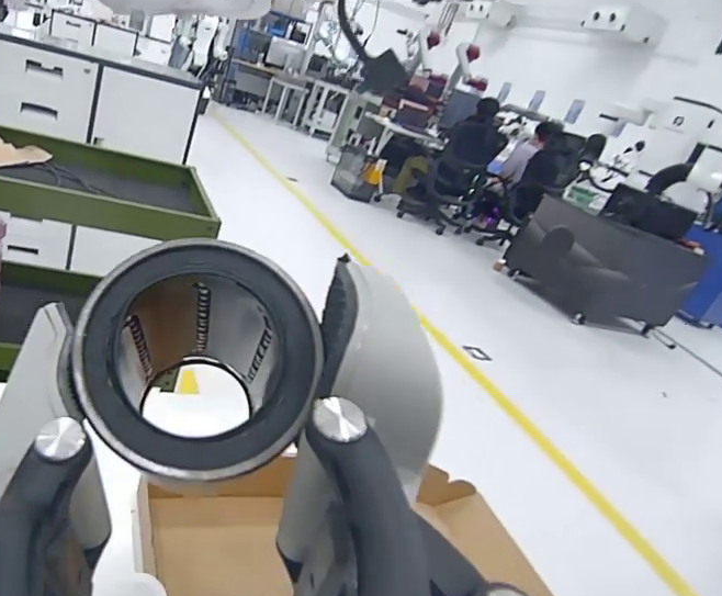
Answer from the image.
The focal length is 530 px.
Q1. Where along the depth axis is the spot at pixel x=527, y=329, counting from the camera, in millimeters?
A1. approximately 3033 millimeters

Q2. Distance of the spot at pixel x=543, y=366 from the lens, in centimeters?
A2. approximately 271 centimeters

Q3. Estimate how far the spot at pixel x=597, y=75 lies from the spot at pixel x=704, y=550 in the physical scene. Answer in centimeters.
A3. approximately 559 centimeters

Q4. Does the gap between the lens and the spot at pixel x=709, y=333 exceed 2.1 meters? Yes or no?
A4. yes

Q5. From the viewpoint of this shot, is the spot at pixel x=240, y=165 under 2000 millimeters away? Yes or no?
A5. no

